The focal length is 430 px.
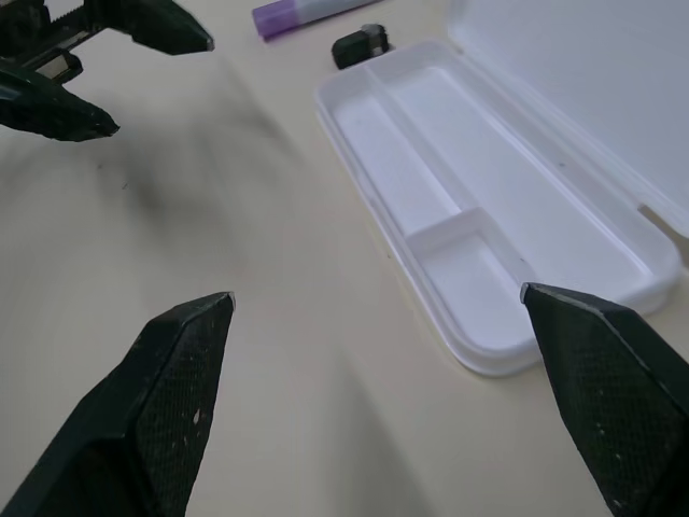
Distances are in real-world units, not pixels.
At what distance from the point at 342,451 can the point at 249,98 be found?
242mm

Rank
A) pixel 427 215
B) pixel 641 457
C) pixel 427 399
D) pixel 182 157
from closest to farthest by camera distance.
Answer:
1. pixel 641 457
2. pixel 427 399
3. pixel 427 215
4. pixel 182 157

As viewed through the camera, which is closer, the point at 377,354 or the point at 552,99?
the point at 377,354

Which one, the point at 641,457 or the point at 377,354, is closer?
the point at 641,457

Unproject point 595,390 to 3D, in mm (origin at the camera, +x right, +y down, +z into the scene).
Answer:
(44, 23, 73)

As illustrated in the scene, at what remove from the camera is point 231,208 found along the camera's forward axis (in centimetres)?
24.1

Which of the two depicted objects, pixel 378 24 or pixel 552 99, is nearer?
pixel 552 99

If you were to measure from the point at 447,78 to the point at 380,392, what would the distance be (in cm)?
19.6

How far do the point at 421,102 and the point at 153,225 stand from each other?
17.5cm

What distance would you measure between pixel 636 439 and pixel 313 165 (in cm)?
20.8

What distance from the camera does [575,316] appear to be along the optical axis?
0.08 meters

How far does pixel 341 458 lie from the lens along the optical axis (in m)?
0.15

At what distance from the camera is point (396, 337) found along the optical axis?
0.17m

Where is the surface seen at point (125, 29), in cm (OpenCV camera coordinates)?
(-11.4, -12.2, 22.1)

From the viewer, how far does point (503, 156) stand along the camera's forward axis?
0.22 meters

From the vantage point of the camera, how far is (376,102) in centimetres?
26.8

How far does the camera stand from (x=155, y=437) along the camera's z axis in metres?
0.06

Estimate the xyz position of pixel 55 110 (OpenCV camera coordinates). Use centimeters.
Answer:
(-11.9, -6.2, 17.4)

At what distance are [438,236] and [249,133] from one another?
149 millimetres

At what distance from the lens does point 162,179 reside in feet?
0.88

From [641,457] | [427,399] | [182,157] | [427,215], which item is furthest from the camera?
[182,157]

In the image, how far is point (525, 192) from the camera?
203mm
